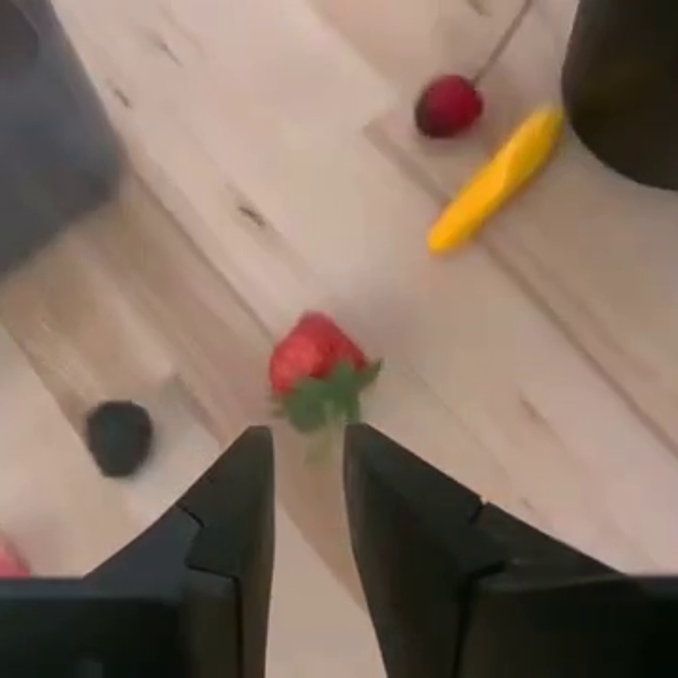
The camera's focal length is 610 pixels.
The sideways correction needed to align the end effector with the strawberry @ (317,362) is 10 mm right.
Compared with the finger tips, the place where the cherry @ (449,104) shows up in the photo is higher.
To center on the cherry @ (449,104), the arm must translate right.
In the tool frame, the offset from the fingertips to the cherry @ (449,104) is 59 mm right, 59 mm up and 135 mm forward.
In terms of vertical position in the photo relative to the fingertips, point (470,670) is further down.
